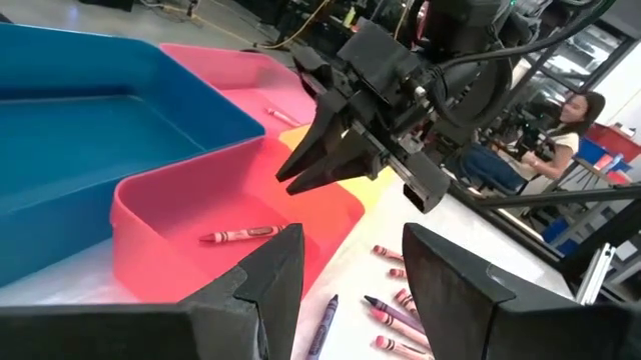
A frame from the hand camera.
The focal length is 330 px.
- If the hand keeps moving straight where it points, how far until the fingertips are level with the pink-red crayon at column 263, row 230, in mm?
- 187 mm more.
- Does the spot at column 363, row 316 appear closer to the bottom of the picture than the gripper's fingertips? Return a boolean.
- True.
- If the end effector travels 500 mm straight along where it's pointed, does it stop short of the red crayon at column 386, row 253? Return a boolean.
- False
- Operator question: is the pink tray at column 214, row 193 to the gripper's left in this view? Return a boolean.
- True
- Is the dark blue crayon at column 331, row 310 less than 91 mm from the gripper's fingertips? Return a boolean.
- False
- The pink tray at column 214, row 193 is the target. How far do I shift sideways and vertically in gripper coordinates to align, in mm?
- Shift 111 mm left and 56 mm down.
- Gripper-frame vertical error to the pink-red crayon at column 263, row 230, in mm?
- Move 96 mm down.
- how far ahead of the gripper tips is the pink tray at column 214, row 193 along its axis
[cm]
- I'd say 18.2 cm.
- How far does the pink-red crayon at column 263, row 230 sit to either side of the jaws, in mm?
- Should be 69 mm left.
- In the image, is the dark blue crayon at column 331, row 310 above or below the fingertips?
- In the image, the dark blue crayon at column 331, row 310 is below the fingertips.
